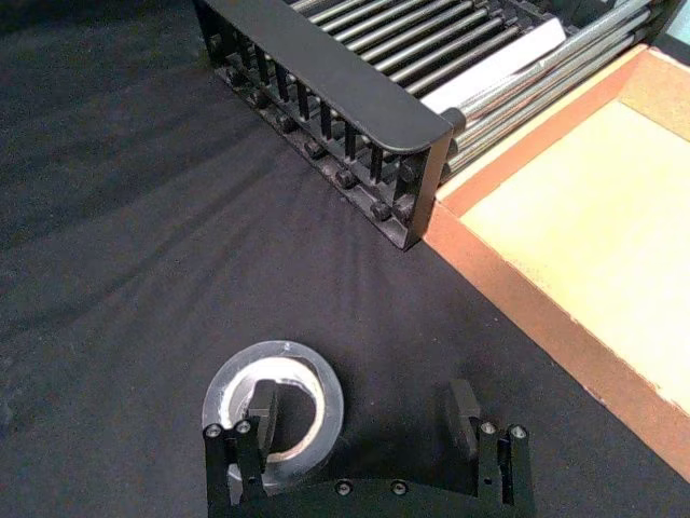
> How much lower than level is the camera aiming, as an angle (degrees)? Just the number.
59
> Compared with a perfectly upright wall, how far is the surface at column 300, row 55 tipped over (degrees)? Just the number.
89
